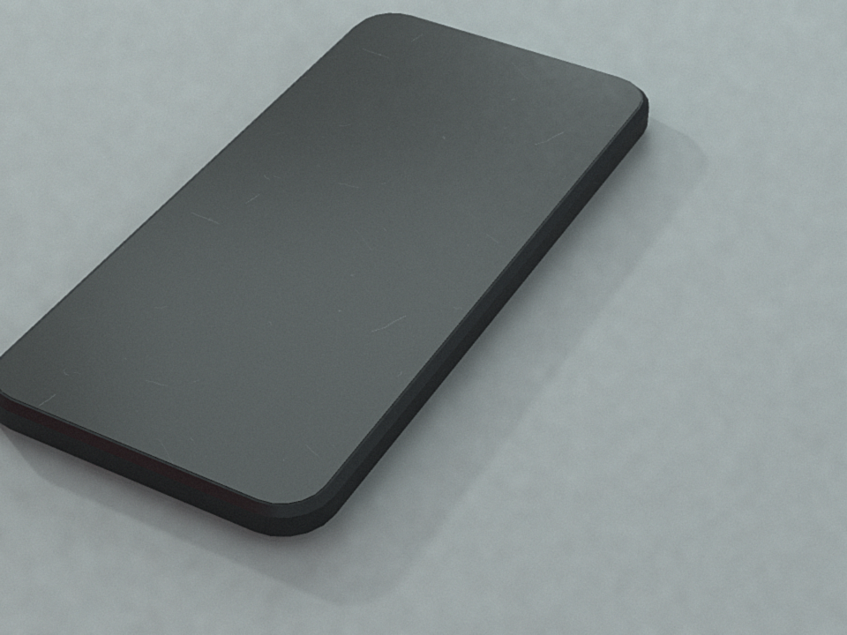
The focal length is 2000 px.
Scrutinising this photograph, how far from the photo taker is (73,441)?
0.378m

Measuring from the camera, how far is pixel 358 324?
0.400 m

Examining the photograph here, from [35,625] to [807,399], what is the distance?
155 mm

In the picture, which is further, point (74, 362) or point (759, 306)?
point (759, 306)

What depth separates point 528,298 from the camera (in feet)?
1.375

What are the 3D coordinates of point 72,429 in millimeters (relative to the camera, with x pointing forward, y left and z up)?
(378, 66, -21)

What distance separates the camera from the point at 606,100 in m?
0.460

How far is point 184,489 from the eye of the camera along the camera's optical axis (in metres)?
0.370

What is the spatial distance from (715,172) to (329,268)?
0.097m

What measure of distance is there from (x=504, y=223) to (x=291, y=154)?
0.053 m

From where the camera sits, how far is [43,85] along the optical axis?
47.9 centimetres

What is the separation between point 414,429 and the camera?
38.9 centimetres

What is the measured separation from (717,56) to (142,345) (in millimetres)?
172

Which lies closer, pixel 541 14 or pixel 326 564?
pixel 326 564

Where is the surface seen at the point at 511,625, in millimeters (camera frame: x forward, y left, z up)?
(351, -15, -54)

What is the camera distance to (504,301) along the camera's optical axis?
414mm

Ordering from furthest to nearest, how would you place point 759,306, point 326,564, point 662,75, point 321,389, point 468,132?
point 662,75 → point 468,132 → point 759,306 → point 321,389 → point 326,564
